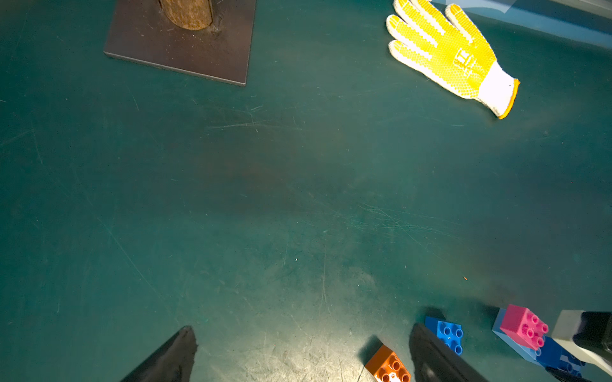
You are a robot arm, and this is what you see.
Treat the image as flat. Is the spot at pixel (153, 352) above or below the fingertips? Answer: In the image, the spot at pixel (153, 352) is below the fingertips.
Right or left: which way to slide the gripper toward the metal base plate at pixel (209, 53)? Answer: Easy: left.
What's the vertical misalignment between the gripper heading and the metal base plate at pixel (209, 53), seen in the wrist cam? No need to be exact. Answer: Approximately 120 millimetres up.
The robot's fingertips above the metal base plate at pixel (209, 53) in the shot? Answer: No.
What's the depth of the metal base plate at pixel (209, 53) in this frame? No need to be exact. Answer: The depth is 250 millimetres.
